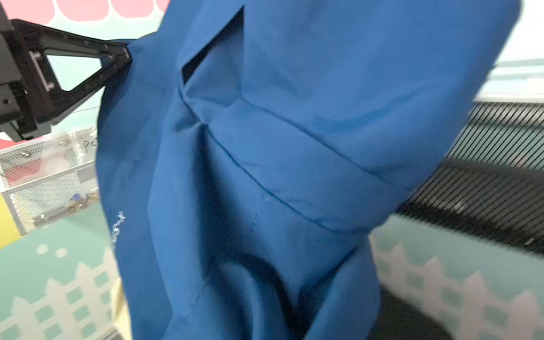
Q: Tell me the distance from the viewpoint to the spot at pixel (121, 111). Roughly is fine. Reply in plain English.
A: 9 in from the camera.
Q: Tell me the distance from the viewpoint to the spot at pixel (249, 314). Roughly is fine. Reply in plain English.
A: 3 in from the camera.
Q: Tell me the distance from the viewpoint to the spot at pixel (28, 306). Roughly is fine. Reply in plain English.
A: 23 in from the camera.
Q: Tell me the distance from the viewpoint to the spot at pixel (90, 197). Roughly is fine. Reply in plain English.
A: 20 in from the camera.
Q: Tell me the distance from the viewpoint to the spot at pixel (400, 49). Roughly is fine. Reply in plain English.
A: 3 in from the camera.
Q: Tell me the distance from the viewpoint to the spot at pixel (45, 323). Roughly is fine. Reply in plain English.
A: 24 in from the camera.
